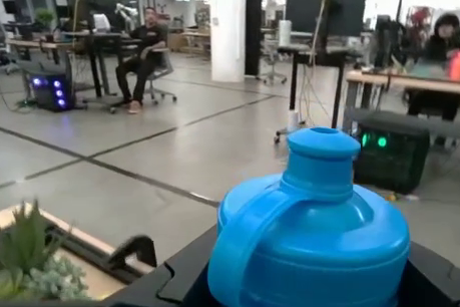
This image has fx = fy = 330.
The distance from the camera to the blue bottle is seven centimetres.
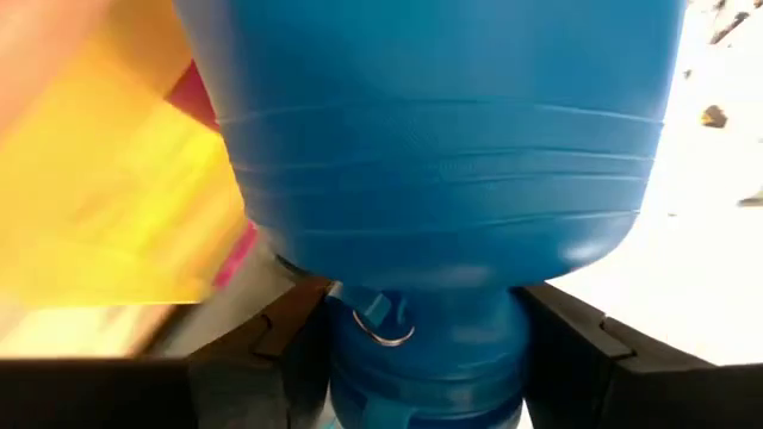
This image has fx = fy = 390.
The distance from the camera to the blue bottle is six centimetres.
